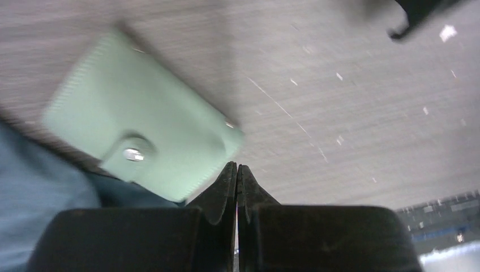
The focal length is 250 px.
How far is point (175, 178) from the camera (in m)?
0.196
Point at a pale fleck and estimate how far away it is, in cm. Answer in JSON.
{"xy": [449, 32], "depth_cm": 17.3}
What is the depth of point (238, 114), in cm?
17.8
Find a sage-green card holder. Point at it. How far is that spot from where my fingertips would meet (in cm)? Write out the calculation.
Where the fingertips would meet: at (235, 167), depth ≈ 14.9 cm
Sage-green card holder: at (125, 113), depth ≈ 16.2 cm
Forward = object depth - fingertip depth = 16.2 - 14.9 = 1.3 cm
Right of the fingertips ≈ -7.3 cm
Down from the fingertips ≈ -3.4 cm
Total distance = √(forward² + right² + down²) = √(1.3² + (-7.3)² + (-3.4)²) = 8.2 cm
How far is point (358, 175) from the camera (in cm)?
23.4
